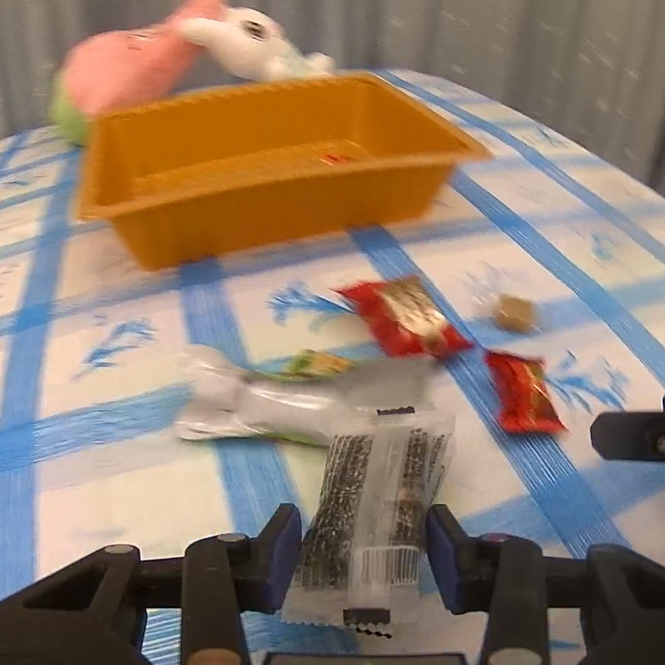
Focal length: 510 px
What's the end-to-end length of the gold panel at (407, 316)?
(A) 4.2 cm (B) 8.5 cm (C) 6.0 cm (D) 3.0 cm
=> (A)
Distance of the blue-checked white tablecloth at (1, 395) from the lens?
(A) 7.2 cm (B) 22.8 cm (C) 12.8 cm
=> (B)
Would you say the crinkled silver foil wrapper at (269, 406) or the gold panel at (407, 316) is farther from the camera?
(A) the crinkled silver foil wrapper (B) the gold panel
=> (B)
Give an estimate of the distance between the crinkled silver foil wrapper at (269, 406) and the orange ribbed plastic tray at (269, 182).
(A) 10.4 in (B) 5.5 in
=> (B)
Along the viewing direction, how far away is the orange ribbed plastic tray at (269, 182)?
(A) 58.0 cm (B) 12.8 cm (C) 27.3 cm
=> (C)
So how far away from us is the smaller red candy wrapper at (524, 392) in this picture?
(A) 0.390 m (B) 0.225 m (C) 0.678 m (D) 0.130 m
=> (B)
